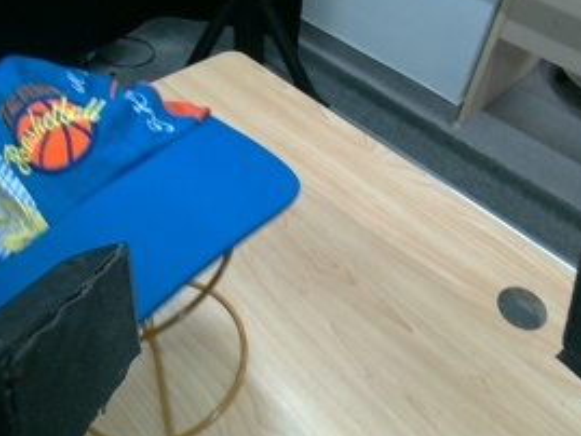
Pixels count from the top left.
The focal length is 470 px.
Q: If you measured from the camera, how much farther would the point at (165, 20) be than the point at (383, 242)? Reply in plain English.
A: Along the optical axis, the point at (165, 20) lies beyond the point at (383, 242) by 55.3 inches.
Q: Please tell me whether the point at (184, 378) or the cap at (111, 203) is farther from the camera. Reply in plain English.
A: For the point at (184, 378) versus the cap at (111, 203), the deeper object is the point at (184, 378).
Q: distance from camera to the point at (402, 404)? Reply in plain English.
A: From the lens, the point at (402, 404) is about 15.3 inches away.
